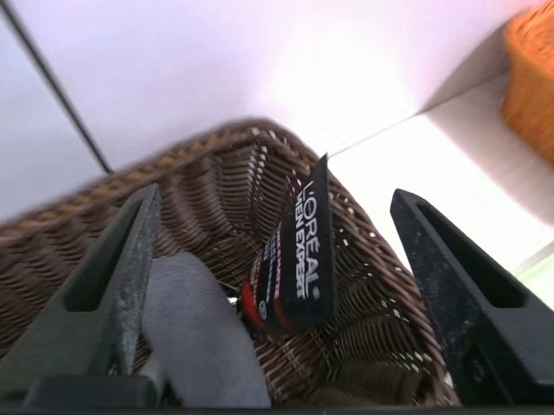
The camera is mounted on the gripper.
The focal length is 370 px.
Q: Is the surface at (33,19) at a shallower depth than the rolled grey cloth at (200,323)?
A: Yes
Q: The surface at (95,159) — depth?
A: 8.1 inches
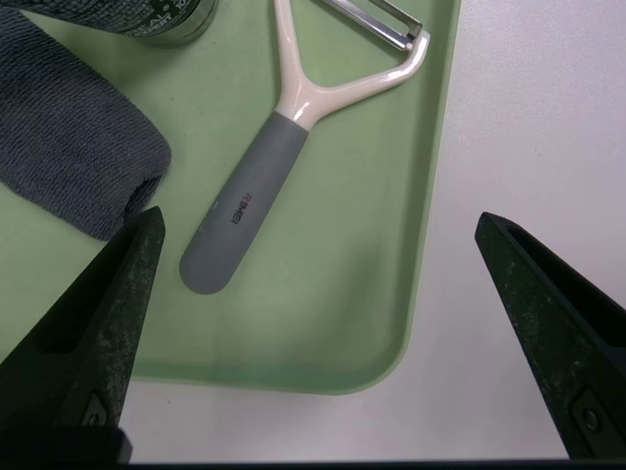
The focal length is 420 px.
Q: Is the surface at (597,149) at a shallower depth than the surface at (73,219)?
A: No
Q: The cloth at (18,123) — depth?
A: 5.5 inches
